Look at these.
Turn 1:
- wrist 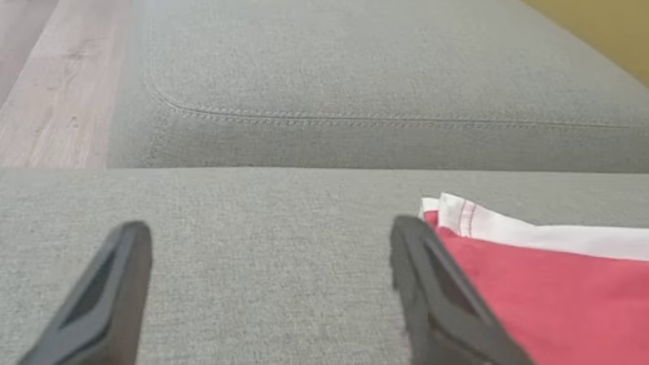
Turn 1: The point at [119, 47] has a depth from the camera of 58.4 inches.
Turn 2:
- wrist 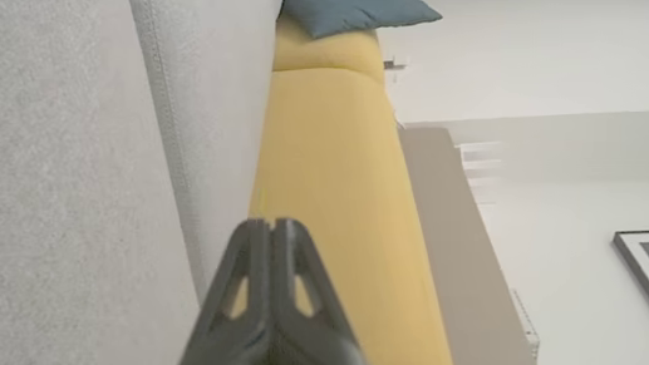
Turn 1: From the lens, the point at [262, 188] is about 13.9 inches away.
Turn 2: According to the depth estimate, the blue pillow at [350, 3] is 77.1 inches from the camera.
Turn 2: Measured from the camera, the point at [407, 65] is 100.8 inches away.
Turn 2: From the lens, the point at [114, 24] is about 14.5 inches away.
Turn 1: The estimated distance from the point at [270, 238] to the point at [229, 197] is 1.9 inches.
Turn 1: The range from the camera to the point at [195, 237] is 11.7 inches.
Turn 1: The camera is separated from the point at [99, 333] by 3.0 inches.
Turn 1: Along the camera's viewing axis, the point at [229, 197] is 13.3 inches out.
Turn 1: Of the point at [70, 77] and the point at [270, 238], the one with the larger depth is the point at [70, 77].
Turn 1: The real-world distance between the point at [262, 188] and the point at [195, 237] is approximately 2.6 inches.
